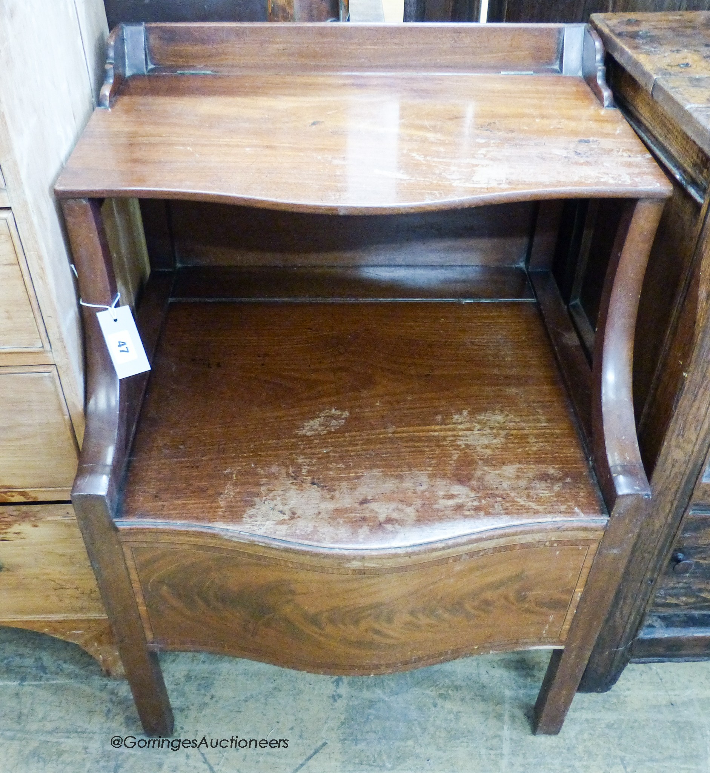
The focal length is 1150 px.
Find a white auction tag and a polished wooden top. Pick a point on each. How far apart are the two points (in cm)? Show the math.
White auction tag: at (123, 342), depth ≈ 114.4 cm
Polished wooden top: at (358, 142), depth ≈ 111.4 cm
Difference across the image ≈ 30.2 cm
Depth difference = 114.4 − 111.4 = 3.0 cm
Straight-line distance = √(difference across the image² + depth difference²) = √(30.2² + 3.0²) = 30.3 cm
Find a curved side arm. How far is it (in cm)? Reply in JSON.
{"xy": [97, 354], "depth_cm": 114.9}
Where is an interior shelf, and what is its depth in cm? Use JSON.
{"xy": [358, 425], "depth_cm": 123.1}
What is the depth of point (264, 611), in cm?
120.8
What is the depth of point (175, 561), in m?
1.170
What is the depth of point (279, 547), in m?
1.124
